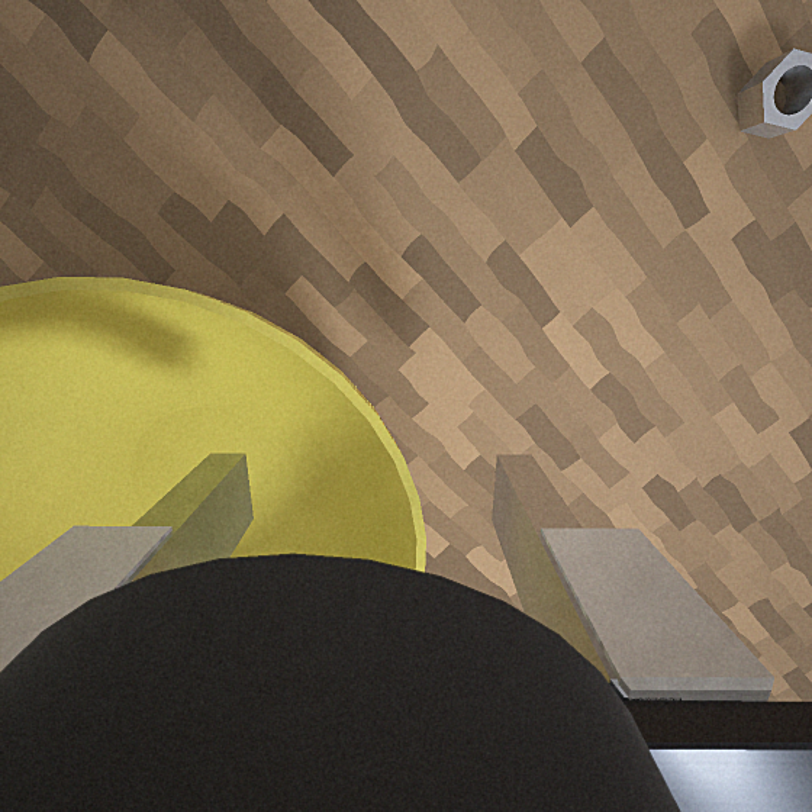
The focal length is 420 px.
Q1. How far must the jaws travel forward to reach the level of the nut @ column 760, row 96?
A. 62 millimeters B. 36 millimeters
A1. B

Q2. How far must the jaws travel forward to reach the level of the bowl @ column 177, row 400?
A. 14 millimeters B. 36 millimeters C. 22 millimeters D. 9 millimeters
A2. B

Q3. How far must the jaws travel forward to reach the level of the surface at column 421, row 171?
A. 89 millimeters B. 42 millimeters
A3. B

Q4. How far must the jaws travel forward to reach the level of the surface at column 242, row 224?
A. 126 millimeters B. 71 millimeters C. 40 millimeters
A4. C

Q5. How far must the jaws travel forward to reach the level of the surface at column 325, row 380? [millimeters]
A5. 15 millimeters

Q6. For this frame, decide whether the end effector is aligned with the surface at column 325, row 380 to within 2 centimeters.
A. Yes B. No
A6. B

